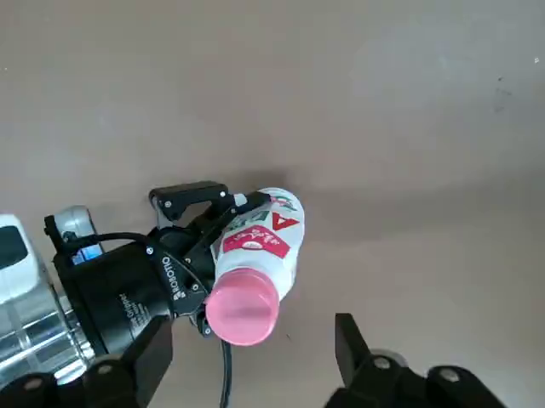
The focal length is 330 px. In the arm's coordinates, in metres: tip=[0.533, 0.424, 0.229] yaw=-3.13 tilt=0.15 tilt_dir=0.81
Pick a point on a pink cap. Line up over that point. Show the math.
Pink cap: at (243, 308)
Spot straight below the gripper: (263, 293)
Gap right in the picture: about -0.011 m
Gap up in the picture: about -0.007 m
Picture right, in the arm's axes = (cos(yaw), sin(yaw)) = (cos(-3.13), sin(-3.13)) = (-1.000, -0.012)
Picture up, in the arm's axes = (-sin(yaw), cos(yaw)) = (0.012, -1.000)
Move = gap right * picture right + gap up * picture up = -0.011 * (-1.000, -0.012) + (-0.007) * (0.012, -1.000) = (0.011, 0.007) m
Target = tip + move = (0.533, 0.424) + (0.011, 0.007) = (0.544, 0.431) m
Length of the move = sqrt(0.011^2 + 0.007^2) = 0.013 m
Already lined up (within 0.02 m)? 0.013 < 0.02, so yes
